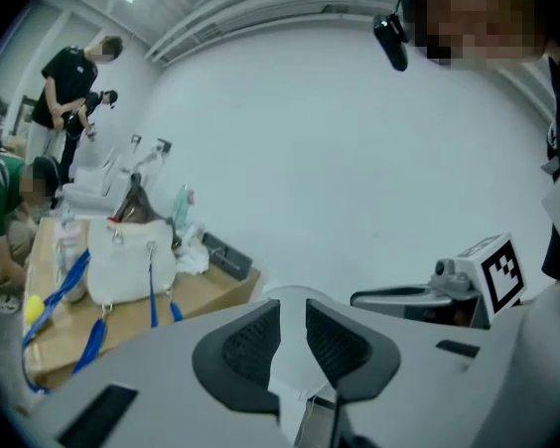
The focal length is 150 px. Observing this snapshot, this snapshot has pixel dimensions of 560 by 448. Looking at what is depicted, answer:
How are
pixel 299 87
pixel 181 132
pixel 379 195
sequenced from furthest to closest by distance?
pixel 181 132
pixel 299 87
pixel 379 195

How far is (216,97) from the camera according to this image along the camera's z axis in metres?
1.001

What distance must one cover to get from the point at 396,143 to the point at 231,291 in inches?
38.25

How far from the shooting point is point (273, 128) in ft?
2.540

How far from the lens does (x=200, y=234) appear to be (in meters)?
0.831

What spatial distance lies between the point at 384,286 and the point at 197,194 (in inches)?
47.97

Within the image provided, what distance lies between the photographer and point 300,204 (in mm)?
698

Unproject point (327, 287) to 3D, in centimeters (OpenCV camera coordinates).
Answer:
(21.2, 29.2, 63.2)

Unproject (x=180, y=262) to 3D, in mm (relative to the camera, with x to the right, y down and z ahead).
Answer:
(-398, 151, 537)

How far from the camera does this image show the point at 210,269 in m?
0.621

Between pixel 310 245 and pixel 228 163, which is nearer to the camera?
pixel 310 245

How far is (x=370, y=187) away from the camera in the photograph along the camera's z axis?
578mm

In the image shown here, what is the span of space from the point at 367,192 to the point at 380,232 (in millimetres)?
186

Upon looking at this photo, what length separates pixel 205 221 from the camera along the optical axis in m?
0.931

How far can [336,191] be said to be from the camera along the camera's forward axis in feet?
2.089

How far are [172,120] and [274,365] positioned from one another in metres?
2.142

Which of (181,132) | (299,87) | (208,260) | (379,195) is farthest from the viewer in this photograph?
(181,132)

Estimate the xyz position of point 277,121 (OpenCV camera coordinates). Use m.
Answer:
(-0.023, -0.583, 0.767)

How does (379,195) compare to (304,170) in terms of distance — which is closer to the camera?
(379,195)

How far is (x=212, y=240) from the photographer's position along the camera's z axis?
0.714m

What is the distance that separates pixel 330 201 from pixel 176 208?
75.7cm

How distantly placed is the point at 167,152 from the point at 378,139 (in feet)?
5.561

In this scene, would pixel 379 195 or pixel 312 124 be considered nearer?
pixel 379 195
